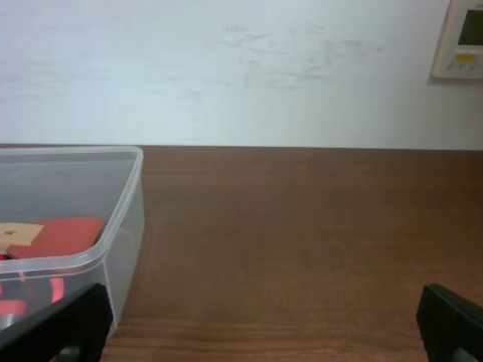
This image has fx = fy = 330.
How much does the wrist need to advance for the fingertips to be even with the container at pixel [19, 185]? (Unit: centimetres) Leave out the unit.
25.2
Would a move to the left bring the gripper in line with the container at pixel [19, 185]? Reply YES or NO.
YES
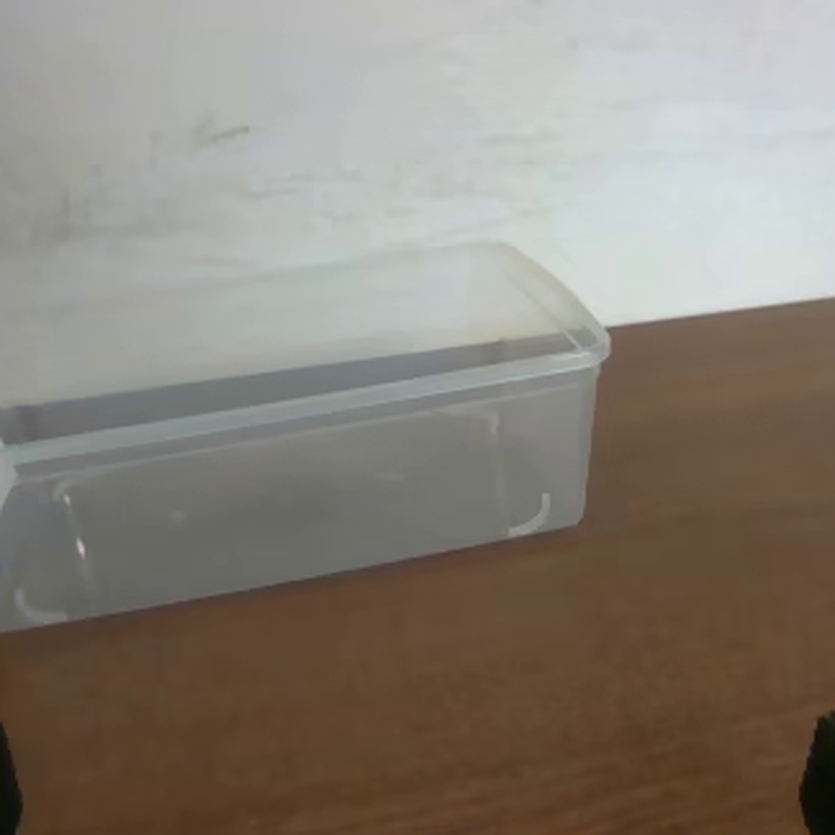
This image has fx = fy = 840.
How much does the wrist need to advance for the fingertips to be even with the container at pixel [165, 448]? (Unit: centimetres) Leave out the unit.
23.3
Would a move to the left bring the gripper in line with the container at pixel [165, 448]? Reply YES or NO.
YES
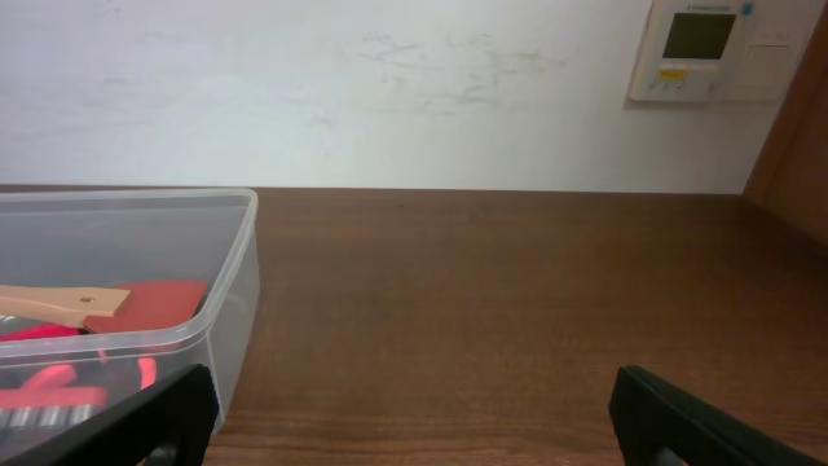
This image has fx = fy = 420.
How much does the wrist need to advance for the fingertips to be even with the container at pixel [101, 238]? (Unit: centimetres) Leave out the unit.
25.2
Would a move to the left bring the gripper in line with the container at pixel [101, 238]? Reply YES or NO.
YES
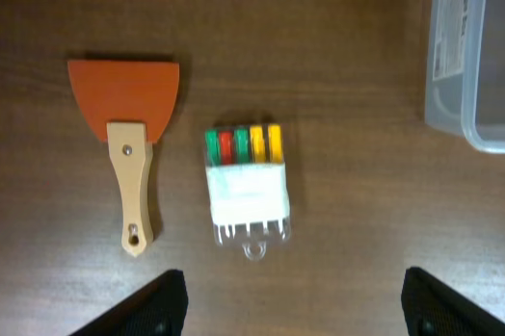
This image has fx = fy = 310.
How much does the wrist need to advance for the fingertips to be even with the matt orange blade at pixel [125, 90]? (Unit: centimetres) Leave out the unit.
20.8
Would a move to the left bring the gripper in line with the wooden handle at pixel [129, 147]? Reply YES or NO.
YES
